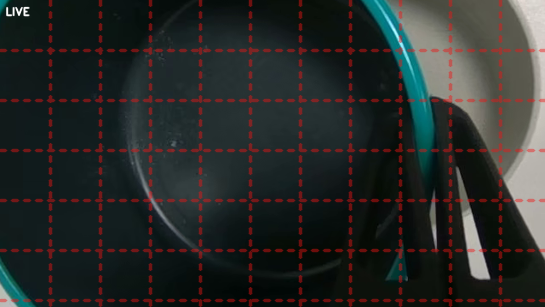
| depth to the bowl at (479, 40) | 23.1 cm |
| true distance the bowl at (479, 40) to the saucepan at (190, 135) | 13.3 cm |
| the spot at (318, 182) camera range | 17.8 cm |
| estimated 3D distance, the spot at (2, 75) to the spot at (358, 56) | 9.7 cm |
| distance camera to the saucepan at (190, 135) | 18.8 cm |
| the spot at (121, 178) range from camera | 19.0 cm |
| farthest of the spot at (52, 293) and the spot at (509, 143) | the spot at (509, 143) |
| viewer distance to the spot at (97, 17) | 16.7 cm |
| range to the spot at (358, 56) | 16.4 cm |
